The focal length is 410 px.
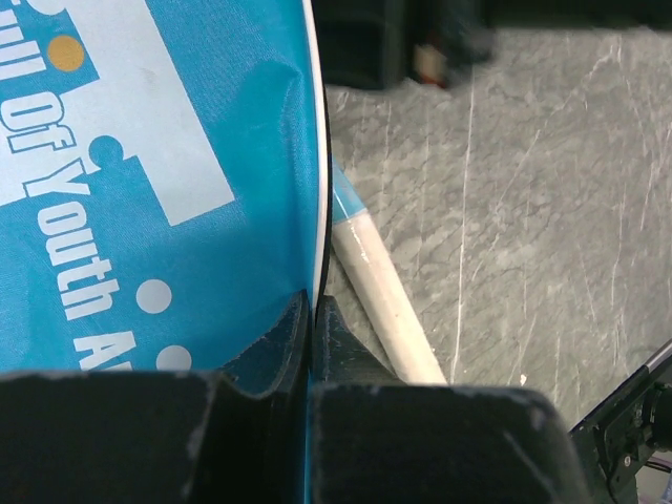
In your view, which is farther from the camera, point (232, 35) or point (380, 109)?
point (380, 109)

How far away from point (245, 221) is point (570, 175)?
1.109 feet

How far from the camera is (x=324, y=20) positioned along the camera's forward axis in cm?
15.5

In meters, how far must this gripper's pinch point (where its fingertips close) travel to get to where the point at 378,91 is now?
0.080

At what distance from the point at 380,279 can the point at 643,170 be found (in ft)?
1.300

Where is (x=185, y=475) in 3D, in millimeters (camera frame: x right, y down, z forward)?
(-11, 16, 30)

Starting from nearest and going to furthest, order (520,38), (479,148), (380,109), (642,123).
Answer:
(380,109) → (479,148) → (520,38) → (642,123)

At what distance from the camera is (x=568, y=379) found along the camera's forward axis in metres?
0.364

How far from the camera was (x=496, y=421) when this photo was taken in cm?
3.2

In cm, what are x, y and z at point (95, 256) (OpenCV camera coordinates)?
(-8.3, 0.1, 14.2)

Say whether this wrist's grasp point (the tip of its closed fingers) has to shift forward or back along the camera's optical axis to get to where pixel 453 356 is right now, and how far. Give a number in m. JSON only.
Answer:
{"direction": "forward", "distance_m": 0.141}

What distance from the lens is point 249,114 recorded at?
0.475ft

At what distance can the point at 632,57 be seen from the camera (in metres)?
0.434

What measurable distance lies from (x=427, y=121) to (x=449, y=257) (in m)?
0.096

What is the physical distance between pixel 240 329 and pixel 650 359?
1.609ft

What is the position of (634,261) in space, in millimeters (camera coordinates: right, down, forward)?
(317, 8, 430)

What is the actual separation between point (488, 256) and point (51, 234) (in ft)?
0.899

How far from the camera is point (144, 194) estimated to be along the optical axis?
0.142m

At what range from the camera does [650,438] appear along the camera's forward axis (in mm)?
413

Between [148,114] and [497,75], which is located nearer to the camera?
[148,114]

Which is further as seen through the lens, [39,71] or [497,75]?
[497,75]

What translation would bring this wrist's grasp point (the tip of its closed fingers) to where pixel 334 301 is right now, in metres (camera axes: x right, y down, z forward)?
(0.006, -0.002, -0.013)

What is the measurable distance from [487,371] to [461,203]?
0.128 m

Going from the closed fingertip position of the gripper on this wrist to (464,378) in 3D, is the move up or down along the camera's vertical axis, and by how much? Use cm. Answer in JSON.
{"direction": "down", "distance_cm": 7.2}

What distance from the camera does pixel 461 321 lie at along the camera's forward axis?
11.62 inches

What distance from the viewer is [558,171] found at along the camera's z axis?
1.179 feet

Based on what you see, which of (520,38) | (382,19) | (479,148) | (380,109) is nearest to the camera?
(382,19)
